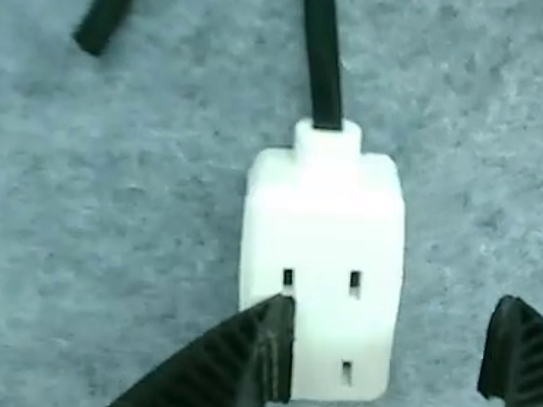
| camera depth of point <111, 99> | 0.120 metres |
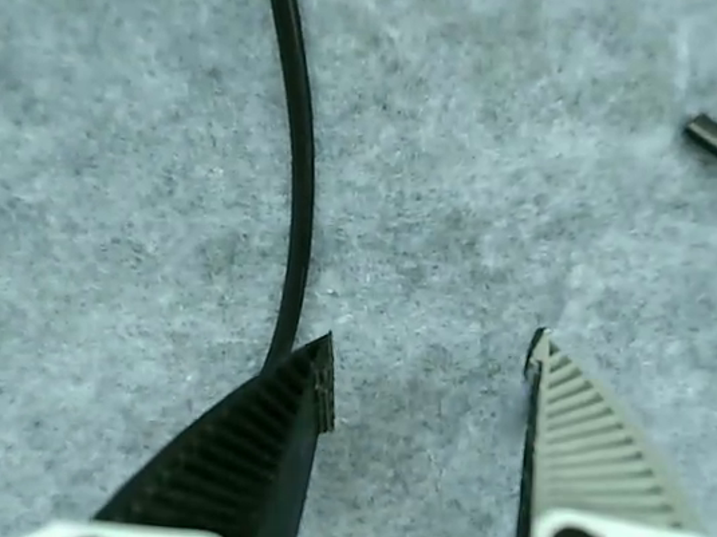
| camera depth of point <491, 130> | 0.118 metres |
